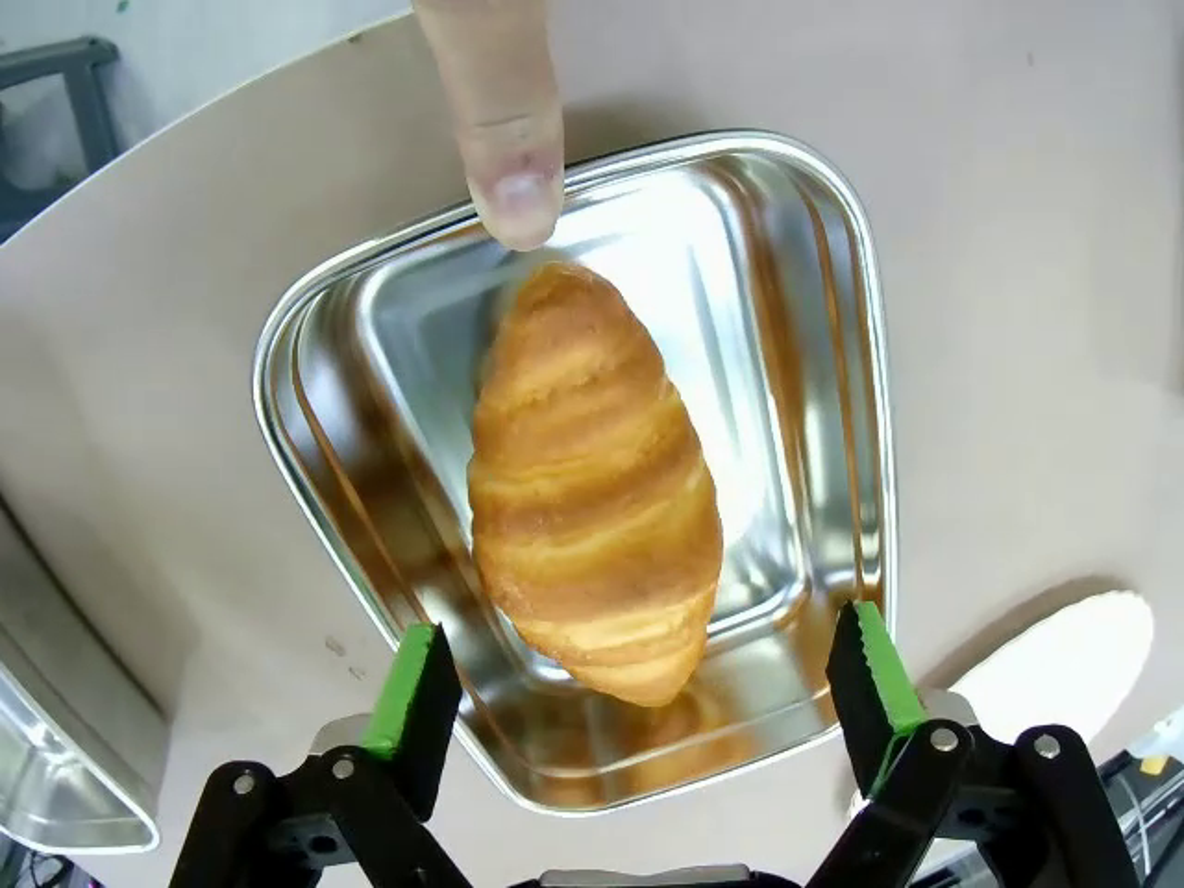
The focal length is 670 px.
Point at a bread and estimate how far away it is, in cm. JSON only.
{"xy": [594, 483], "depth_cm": 15.2}
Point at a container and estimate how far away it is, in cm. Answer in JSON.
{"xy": [863, 369], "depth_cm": 14.2}
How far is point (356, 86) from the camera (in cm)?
13.7
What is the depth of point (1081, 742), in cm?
8.1
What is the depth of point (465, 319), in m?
0.170
